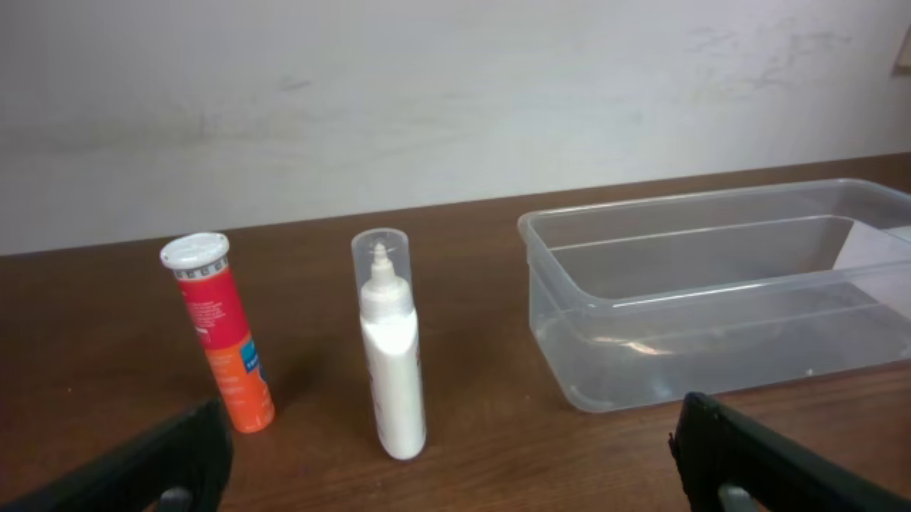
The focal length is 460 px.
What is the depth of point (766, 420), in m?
0.305
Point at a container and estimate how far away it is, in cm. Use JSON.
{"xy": [713, 292], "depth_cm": 26.6}
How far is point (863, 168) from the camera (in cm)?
72.0
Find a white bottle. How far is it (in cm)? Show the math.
Position in the image: (387, 305)
Edge pixels: (366, 353), (417, 349)
Size in pixels = sqrt((417 - 366)^2 + (353 - 349)^2) = 51 px
Physical size ≈ 2.8 cm
Distance from the camera = focal length * physical size / size in pixels = 460 * 2.8 / 51 = 25.3 cm
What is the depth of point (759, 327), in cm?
29.2
